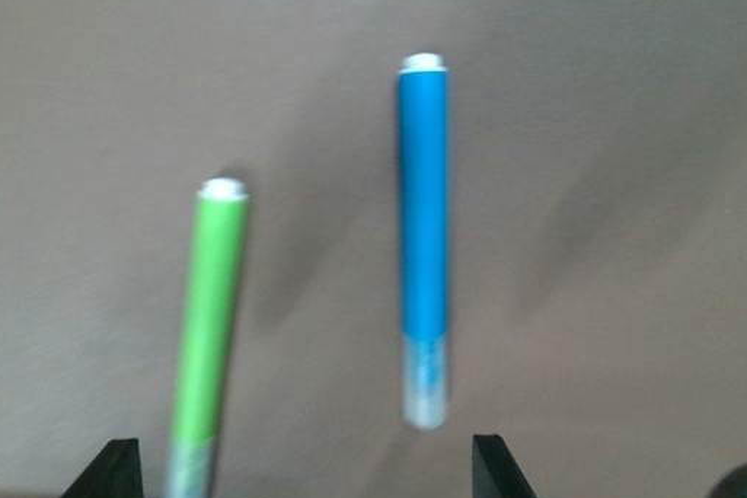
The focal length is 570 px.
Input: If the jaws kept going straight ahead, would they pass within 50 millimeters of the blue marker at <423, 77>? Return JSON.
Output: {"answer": false}
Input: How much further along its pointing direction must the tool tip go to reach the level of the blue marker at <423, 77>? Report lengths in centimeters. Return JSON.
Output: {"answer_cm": 3.0}
